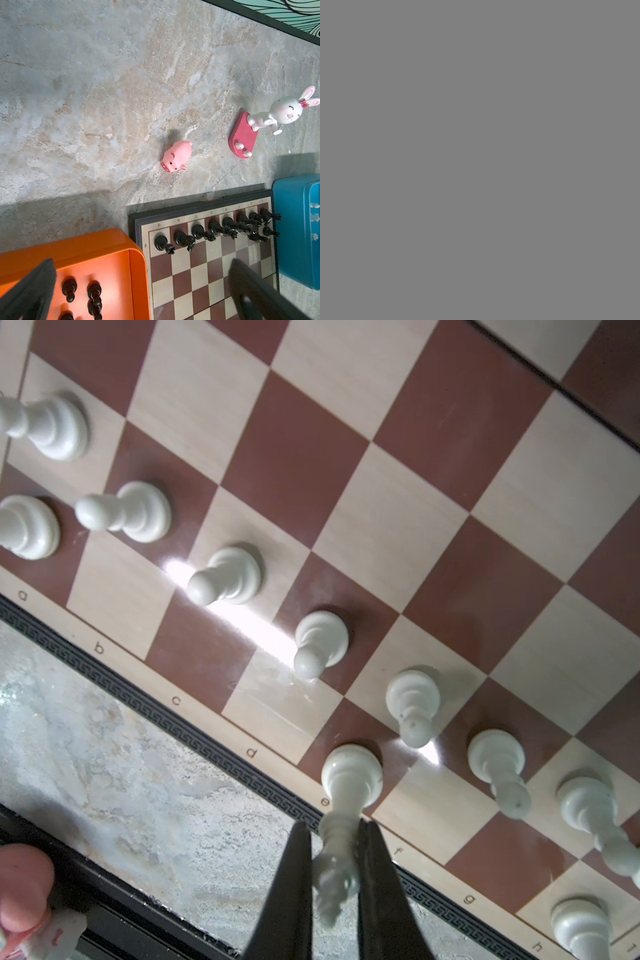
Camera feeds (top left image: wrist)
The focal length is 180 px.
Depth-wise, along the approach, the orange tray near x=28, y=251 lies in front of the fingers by 0.065m.
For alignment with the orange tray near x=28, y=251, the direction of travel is left.
